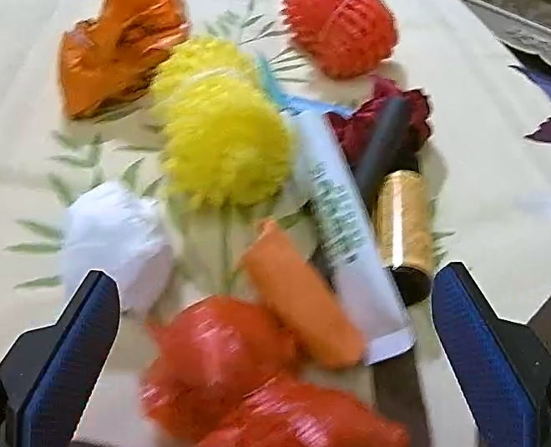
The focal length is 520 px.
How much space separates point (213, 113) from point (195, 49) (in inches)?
1.77

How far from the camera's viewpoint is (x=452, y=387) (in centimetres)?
16.4

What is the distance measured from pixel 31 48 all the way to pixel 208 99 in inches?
6.84

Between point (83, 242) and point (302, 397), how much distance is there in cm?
8.5

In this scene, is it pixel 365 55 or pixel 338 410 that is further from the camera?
pixel 365 55

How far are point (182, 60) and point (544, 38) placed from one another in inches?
62.35

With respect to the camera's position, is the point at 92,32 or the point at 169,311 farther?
the point at 92,32

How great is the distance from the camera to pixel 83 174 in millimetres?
215

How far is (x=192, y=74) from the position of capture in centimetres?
19.9

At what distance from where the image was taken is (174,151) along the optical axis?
0.186 meters

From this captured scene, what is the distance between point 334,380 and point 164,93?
13.3cm

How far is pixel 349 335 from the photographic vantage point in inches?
6.19

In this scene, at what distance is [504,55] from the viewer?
0.318 metres

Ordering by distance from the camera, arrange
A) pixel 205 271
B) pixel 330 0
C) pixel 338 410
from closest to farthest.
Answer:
pixel 338 410, pixel 205 271, pixel 330 0

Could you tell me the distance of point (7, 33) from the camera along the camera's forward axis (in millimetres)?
295

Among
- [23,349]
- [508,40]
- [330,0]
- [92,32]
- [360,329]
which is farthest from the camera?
[508,40]

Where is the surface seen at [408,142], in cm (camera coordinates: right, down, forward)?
(5.7, -3.4, 21.3)

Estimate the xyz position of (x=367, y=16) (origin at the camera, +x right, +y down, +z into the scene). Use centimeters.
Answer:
(5.0, -11.1, 25.7)

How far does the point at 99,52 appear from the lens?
0.231 m

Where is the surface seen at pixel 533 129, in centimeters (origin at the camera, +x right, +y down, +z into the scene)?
(14.7, -4.9, 26.2)

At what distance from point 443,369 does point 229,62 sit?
14.9 centimetres

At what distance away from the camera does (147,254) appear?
0.156 m

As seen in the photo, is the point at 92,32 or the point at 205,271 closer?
the point at 205,271
